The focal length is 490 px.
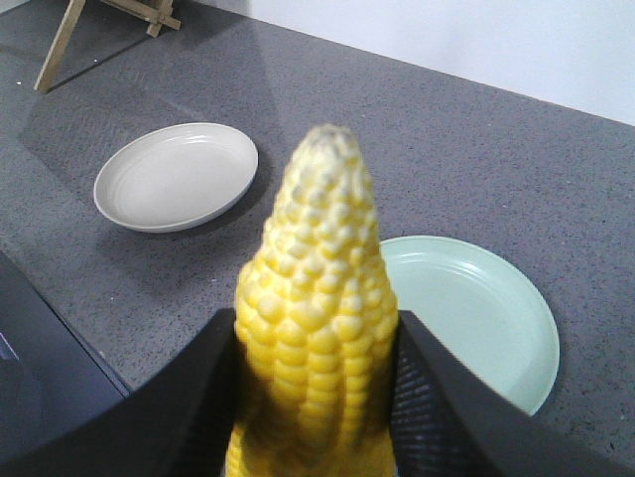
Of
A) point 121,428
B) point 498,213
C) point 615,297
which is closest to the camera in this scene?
point 121,428

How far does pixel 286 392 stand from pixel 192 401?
29 mm

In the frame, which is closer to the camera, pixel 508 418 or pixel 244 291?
pixel 508 418

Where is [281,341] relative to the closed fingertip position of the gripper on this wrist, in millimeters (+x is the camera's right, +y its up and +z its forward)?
(-7, 6, -21)

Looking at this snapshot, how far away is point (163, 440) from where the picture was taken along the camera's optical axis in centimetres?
6.5

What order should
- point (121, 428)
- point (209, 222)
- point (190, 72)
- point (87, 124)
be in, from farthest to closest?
point (190, 72) → point (87, 124) → point (209, 222) → point (121, 428)

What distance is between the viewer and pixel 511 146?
1.992 ft

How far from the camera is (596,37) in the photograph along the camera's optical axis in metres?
0.574

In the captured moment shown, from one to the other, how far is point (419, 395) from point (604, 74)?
2.088 ft

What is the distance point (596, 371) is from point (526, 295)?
3.05 inches

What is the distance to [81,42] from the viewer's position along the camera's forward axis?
3.155 feet

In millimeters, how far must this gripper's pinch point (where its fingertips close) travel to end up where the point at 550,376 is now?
324

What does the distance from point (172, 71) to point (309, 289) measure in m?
0.837

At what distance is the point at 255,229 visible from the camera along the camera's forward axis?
55.6 centimetres

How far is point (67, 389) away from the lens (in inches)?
17.25

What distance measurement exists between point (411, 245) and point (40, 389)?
364 millimetres

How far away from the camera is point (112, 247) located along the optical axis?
56.0cm

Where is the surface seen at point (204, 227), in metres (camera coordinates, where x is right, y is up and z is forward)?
(-0.130, -0.006, 0.568)

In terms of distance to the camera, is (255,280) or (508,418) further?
(255,280)

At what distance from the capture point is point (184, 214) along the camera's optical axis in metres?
0.577

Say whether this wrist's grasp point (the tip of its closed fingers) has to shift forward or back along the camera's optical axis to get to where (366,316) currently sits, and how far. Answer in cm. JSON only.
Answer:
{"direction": "back", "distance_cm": 1.9}

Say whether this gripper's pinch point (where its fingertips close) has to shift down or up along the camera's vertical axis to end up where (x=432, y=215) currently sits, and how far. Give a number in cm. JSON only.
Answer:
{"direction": "up", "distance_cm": 3.7}

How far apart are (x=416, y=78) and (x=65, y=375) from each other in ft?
1.966

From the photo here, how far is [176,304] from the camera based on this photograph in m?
0.492

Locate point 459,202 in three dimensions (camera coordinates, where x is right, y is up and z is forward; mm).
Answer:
(160, 22, 550)

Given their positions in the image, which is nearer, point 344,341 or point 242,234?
point 344,341

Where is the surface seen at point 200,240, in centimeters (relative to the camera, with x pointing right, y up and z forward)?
(-13.1, -2.2, 55.2)
